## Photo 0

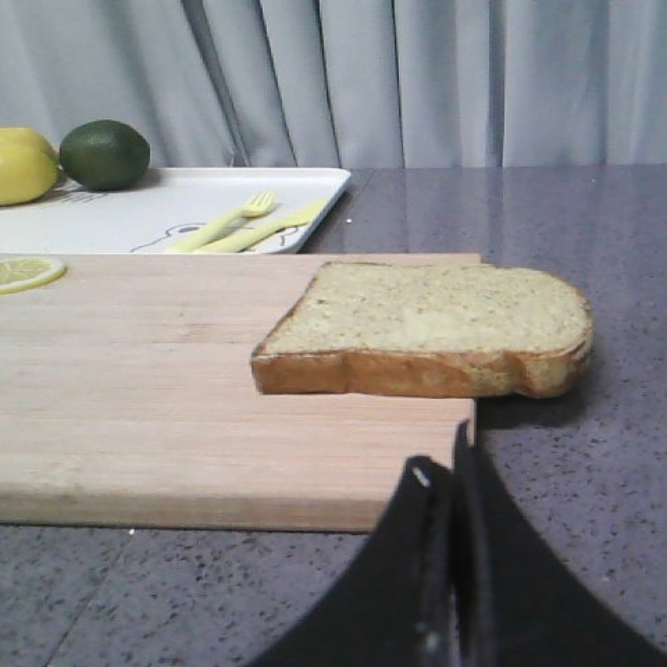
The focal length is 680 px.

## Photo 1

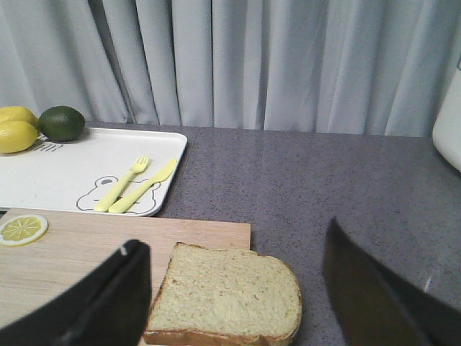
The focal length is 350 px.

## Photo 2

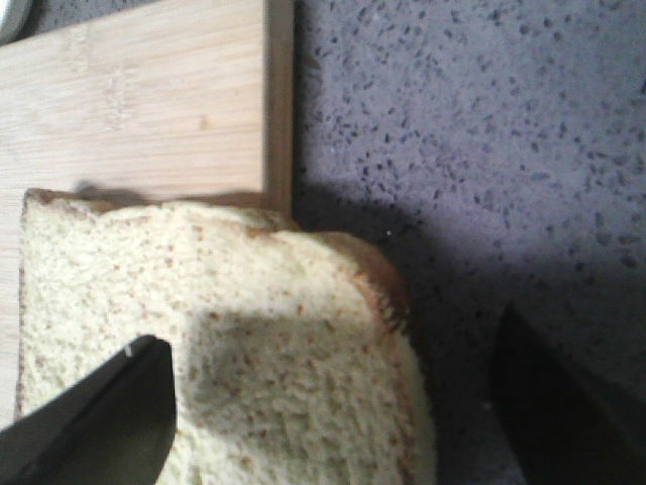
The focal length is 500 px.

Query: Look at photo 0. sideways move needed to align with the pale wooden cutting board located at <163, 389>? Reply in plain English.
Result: 120 mm left to line up with the pale wooden cutting board located at <163, 389>.
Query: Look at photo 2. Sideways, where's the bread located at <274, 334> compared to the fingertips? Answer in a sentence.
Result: That's 14 mm left.
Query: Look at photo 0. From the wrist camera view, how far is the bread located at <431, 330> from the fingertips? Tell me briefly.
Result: Estimated at 182 mm.
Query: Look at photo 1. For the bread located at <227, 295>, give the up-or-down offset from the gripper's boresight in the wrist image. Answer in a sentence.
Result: You need 172 mm down.
